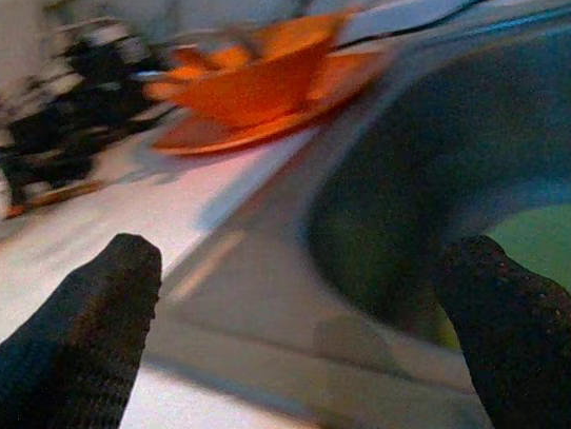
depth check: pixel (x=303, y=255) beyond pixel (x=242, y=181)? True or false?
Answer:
false
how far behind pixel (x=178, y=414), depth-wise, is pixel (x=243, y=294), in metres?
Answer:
0.041
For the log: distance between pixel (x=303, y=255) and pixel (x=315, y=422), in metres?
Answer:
0.088
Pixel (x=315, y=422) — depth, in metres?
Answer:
0.123
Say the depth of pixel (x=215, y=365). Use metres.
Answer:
0.153
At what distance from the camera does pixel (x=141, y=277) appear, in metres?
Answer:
0.085
